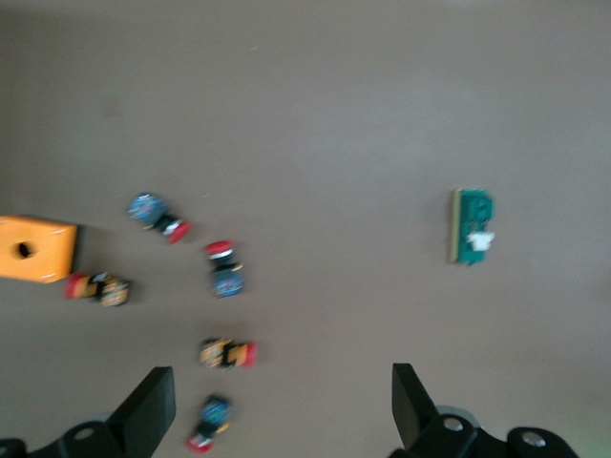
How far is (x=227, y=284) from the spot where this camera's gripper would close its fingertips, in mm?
389

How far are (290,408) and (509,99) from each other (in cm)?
62.1

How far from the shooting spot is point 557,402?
27.03 inches

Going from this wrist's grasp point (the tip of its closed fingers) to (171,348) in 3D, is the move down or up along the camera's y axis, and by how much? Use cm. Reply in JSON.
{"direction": "down", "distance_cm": 11.3}

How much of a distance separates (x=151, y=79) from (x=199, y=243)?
0.240m

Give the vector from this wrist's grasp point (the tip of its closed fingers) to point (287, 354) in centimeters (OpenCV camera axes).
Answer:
(-2.3, 13.2, 42.6)

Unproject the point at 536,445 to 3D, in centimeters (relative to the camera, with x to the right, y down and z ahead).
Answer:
(5.7, 5.3, 9.2)

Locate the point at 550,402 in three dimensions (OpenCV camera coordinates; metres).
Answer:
(0.451, 0.315, 0.684)

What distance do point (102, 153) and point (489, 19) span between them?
2.040 feet

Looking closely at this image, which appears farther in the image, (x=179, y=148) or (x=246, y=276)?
(x=246, y=276)

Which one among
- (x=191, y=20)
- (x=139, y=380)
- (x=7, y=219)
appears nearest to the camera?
(x=7, y=219)

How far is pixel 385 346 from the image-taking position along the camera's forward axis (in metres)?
0.617

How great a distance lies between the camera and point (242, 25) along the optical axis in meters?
0.524

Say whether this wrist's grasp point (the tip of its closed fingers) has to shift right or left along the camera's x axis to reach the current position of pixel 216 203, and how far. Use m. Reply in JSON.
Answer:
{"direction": "left", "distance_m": 0.126}

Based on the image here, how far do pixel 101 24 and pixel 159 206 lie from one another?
0.256 meters

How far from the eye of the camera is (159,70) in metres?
0.513

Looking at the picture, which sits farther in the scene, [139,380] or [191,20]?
[139,380]

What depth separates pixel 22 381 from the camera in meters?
0.529

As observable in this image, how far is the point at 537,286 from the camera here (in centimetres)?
65.2

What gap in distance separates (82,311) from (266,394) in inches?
11.99

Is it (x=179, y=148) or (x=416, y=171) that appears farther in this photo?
(x=416, y=171)

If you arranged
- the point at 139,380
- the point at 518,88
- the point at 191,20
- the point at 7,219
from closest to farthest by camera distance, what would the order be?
the point at 7,219
the point at 191,20
the point at 139,380
the point at 518,88

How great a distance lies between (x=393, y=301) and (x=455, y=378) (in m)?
0.188

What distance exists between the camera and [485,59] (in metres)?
0.589

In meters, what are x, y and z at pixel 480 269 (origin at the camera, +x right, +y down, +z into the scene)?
(0.294, 0.062, 0.629)

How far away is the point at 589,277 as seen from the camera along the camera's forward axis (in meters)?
0.667

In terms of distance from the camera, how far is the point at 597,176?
646 millimetres
